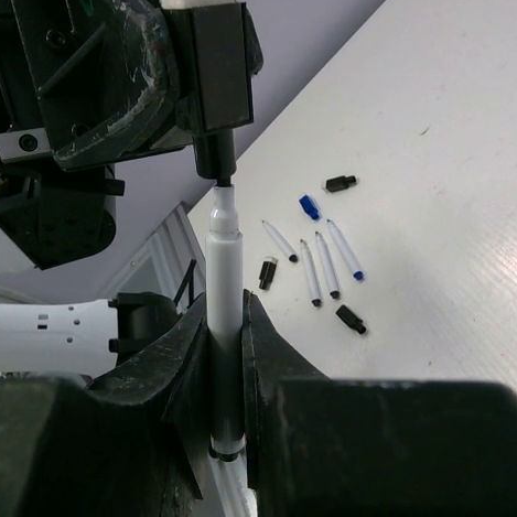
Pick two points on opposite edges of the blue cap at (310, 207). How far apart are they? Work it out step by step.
True span ≈ 3.5 cm
Edges: (300, 197), (320, 217)
Span in pixels = sqrt((320 - 300)^2 + (217 - 197)^2) = 28 px
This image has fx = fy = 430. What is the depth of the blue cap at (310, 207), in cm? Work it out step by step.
Distance from the camera = focal length * true span / span in pixels = 430 * 3.5 / 28 = 53.8 cm
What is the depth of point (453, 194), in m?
0.407
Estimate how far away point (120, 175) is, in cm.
64.7
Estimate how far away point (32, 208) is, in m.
0.249
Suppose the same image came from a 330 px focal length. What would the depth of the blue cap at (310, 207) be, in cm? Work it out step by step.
Distance from the camera = focal length * true span / span in pixels = 330 * 3.5 / 28 = 41.2 cm
